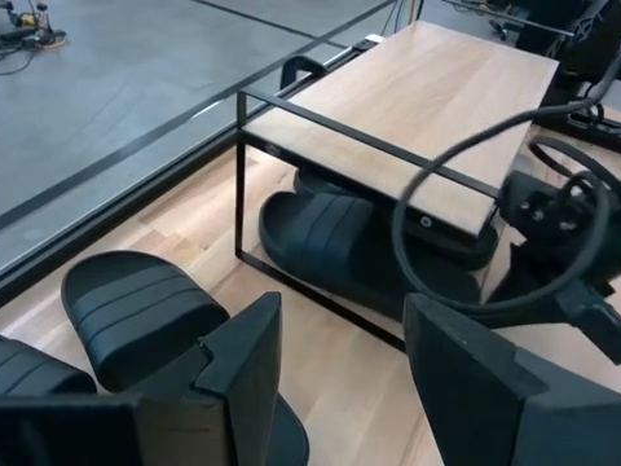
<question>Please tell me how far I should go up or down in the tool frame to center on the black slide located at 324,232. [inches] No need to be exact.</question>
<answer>down 3in</answer>
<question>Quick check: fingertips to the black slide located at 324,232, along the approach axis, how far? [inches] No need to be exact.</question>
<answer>12in</answer>
